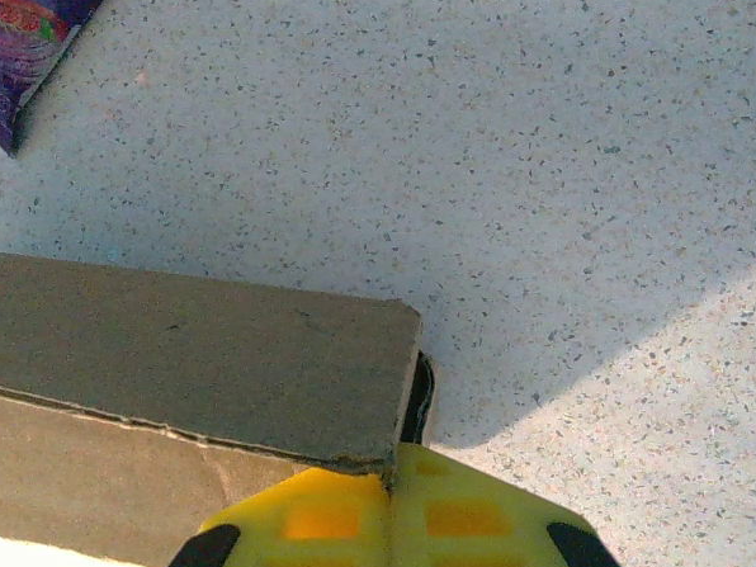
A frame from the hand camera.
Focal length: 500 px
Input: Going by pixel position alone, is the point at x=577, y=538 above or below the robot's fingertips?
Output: In the picture, the point at x=577, y=538 is below the robot's fingertips.
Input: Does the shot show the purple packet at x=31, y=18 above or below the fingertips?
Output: In the shot, the purple packet at x=31, y=18 is above the fingertips.
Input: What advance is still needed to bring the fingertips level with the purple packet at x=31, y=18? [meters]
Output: Approx. 0.247m.
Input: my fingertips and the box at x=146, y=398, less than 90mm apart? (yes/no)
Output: Yes
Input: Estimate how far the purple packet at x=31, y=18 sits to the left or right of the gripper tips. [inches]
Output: Maybe 8.0in to the left.
